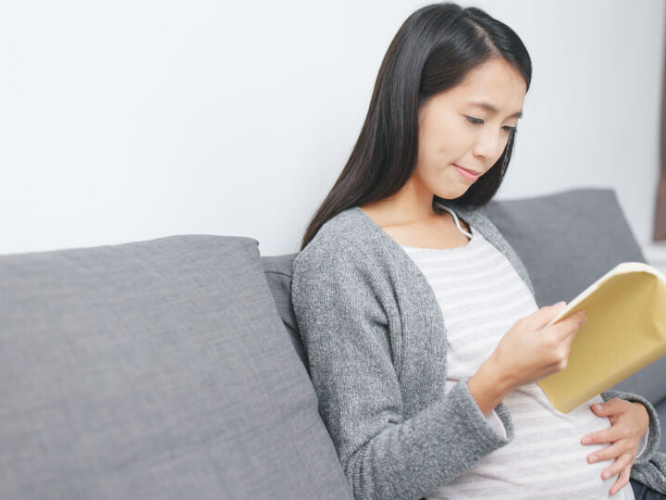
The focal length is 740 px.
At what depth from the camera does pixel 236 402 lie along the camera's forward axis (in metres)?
0.76

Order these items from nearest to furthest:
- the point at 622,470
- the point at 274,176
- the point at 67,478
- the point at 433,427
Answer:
the point at 67,478 < the point at 433,427 < the point at 622,470 < the point at 274,176

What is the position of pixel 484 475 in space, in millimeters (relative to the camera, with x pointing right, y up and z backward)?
(198, -296, -982)

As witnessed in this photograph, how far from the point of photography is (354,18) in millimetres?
1432

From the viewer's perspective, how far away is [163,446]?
2.22 ft

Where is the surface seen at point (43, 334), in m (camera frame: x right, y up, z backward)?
(-0.26, -0.08, -0.64)

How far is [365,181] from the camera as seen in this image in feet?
3.76

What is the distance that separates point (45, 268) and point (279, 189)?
0.65 m

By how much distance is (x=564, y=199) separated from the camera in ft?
5.92

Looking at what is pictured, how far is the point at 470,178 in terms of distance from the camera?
3.64 feet

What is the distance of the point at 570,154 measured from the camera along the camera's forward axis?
7.32 feet

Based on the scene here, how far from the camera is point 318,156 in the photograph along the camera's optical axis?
1.38m

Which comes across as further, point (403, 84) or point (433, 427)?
point (403, 84)

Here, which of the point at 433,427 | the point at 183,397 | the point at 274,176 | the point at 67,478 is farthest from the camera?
the point at 274,176

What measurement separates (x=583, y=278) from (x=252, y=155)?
824 millimetres

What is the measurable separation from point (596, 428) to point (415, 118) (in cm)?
50

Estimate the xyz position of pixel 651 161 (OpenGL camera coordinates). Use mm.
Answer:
(1146, 319, -2738)

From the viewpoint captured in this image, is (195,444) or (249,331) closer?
(195,444)

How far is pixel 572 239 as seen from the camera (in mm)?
1699

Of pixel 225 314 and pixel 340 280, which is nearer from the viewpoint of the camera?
pixel 225 314

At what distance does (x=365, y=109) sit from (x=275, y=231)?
0.34 metres

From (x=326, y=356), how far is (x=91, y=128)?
1.48ft

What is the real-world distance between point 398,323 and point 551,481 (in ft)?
0.93
